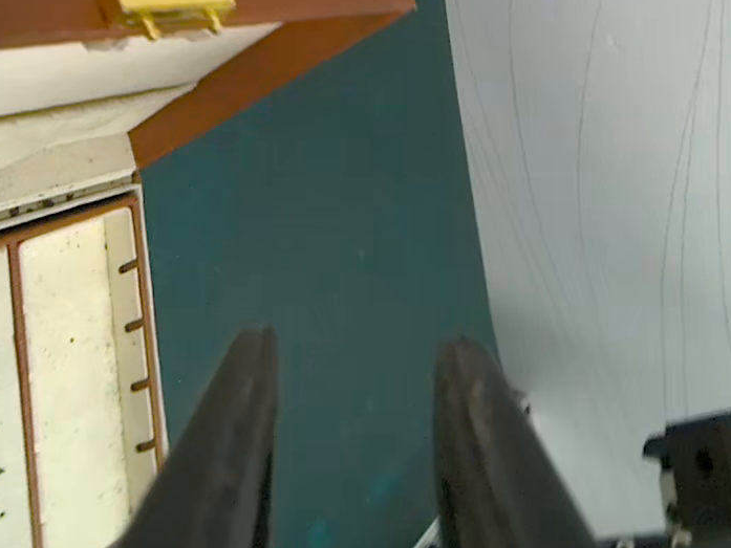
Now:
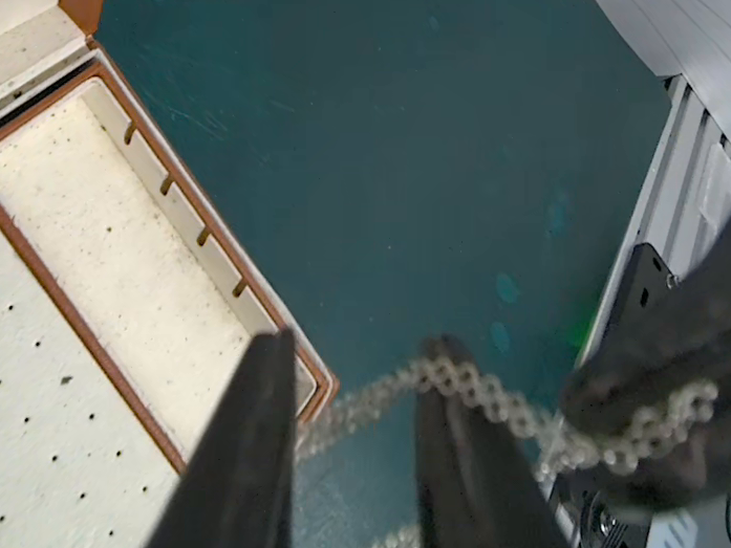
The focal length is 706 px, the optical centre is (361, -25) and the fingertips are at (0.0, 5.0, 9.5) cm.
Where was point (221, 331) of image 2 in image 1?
[109, 475]
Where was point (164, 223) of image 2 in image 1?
[111, 354]
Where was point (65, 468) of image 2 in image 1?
out of view
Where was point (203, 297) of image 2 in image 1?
[110, 436]
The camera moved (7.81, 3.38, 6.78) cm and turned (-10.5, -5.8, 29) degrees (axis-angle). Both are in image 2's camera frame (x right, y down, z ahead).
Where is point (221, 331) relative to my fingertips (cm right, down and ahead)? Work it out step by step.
Match in image 1: (109, 475)
Lens distortion: small, but non-square pixels can throw off triangulation
Estimated depth ≈ 28.5 cm
Right of the camera ≈ -5.6 cm
Down from the camera ≈ 13.5 cm
From the fingertips = (right, down, depth) - fingertips = (-5.6, 13.5, 28.5) - (0.0, 5.0, 9.5) = (-5.6, 8.5, 19.0) cm
Between the fingers? no
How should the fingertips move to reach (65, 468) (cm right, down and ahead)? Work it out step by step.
Match in image 1: out of view, so can't triangulate
Estimated depth ≈ 22.2 cm
Right of the camera ≈ -9.3 cm
Down from the camera ≈ 14.6 cm
From the fingertips = (right, down, depth) - fingertips = (-9.3, 14.6, 22.2) - (0.0, 5.0, 9.5) = (-9.3, 9.6, 12.7) cm
Between the fingers? no
